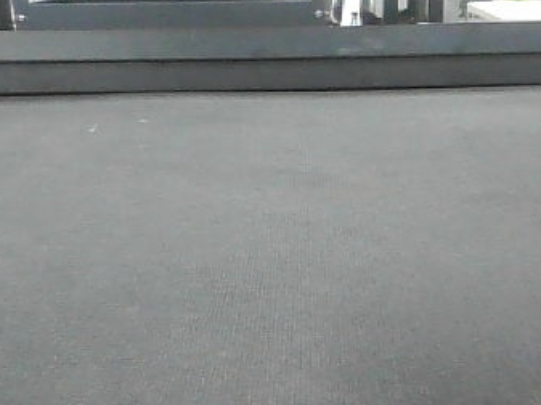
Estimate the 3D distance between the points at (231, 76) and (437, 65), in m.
0.268
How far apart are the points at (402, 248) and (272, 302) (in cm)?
11.9
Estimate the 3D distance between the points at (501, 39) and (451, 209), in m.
0.514
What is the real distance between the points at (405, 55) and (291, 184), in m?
0.432
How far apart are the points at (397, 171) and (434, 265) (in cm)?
21.0
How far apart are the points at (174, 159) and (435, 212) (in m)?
0.274
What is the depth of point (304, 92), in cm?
102.7
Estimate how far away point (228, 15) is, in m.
1.772
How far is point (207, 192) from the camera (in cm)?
65.7
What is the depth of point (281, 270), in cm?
49.9
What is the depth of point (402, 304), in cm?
44.6
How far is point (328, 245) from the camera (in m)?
0.538
